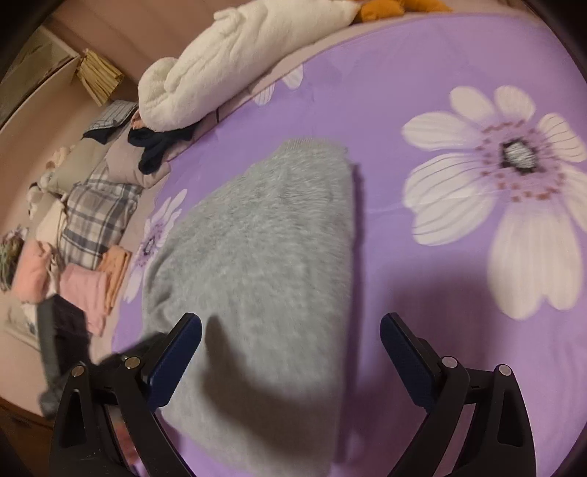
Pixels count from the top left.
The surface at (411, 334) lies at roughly 0.083 metres from the camera.
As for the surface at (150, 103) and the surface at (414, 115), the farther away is the surface at (150, 103).
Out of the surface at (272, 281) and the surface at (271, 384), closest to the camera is the surface at (271, 384).
